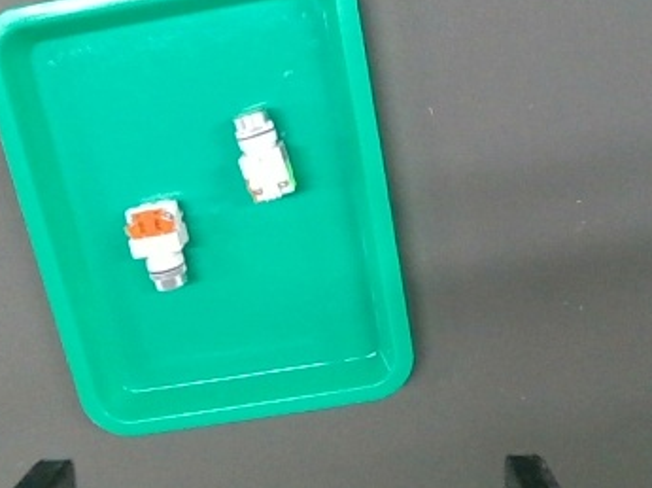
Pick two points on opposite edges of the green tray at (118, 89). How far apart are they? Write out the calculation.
Real size ≈ 26.0 cm
Edges: (31, 234), (382, 168)
Size in the image = sqrt((382 - 31)^2 + (234 - 168)^2) = 357 px
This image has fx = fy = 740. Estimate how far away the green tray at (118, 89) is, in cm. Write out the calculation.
Distance = focal length * real size / size in the image = 740 * 26.0 / 357 = 53.9 cm
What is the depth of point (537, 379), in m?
0.60
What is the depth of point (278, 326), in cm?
58.4
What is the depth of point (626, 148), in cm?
54.3
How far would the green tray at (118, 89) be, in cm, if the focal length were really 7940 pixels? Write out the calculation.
Distance = focal length * real size / size in the image = 7940 * 26.0 / 357 = 578.3 cm
